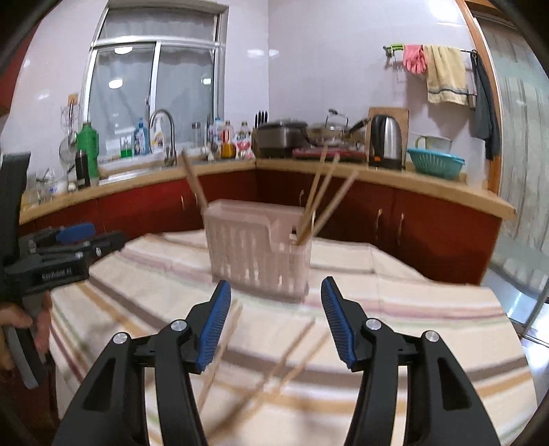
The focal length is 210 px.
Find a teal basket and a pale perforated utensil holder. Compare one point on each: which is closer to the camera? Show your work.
Teal basket: pixel (434, 163), depth ≈ 65.2 cm
Pale perforated utensil holder: pixel (254, 257), depth ≈ 32.6 cm
Comparison: 32.6 < 65.2
Closer: pale perforated utensil holder
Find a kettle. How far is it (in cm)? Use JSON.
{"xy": [386, 142], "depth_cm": 68.3}
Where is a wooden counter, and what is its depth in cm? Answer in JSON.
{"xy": [429, 185], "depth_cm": 47.7}
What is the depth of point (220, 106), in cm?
142.5
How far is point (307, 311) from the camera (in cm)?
32.2
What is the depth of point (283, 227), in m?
0.354
